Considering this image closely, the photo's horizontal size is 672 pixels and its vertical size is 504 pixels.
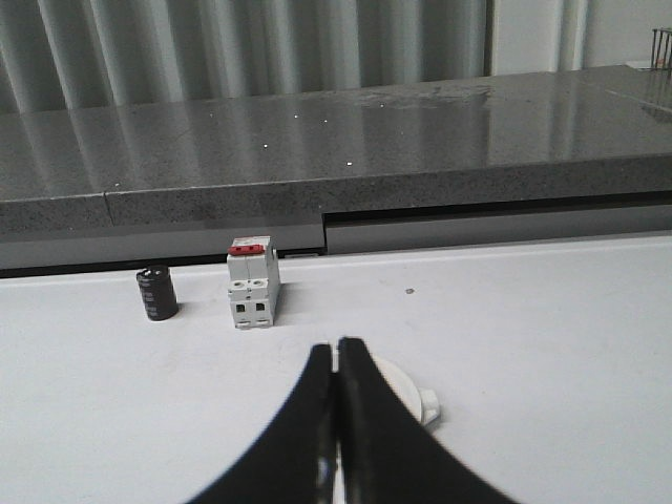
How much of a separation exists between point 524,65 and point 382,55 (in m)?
0.30

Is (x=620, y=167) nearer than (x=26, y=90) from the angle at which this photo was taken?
Yes

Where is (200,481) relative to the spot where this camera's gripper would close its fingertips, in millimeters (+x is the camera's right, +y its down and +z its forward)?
(-86, 118, 208)

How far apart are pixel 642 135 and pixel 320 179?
1.248ft

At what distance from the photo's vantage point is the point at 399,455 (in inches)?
2.78

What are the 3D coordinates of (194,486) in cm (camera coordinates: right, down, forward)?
(-8.5, 15.2, 32.1)

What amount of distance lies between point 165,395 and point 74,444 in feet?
0.22

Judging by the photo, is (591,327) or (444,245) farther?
(444,245)

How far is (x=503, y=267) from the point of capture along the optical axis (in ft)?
1.77

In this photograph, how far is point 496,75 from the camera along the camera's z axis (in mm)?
1068

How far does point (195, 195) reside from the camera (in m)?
0.56

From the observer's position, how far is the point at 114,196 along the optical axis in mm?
554

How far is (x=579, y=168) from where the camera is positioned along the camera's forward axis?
54.5cm

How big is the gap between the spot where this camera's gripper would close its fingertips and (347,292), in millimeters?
402

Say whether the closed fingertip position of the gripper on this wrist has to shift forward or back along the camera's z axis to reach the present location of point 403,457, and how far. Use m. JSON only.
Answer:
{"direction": "back", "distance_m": 0.047}

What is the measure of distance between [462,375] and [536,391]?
5.2cm

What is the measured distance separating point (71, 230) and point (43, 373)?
0.20 m

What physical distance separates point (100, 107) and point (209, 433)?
2.916 feet

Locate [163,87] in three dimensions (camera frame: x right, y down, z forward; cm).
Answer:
(-34.0, -30.6, 104.5)

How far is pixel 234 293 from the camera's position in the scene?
46.0cm

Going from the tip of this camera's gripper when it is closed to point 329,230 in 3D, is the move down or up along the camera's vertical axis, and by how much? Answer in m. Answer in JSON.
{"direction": "up", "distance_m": 0.043}

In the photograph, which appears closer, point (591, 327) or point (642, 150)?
point (591, 327)

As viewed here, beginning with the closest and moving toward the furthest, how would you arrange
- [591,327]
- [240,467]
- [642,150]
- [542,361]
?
[240,467], [542,361], [591,327], [642,150]

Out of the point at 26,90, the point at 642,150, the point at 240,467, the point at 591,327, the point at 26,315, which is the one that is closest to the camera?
the point at 240,467

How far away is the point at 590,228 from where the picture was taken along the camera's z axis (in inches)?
22.97

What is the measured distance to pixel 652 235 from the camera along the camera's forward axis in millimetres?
577

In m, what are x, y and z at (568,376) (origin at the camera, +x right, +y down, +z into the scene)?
(0.174, 0.101, 0.385)
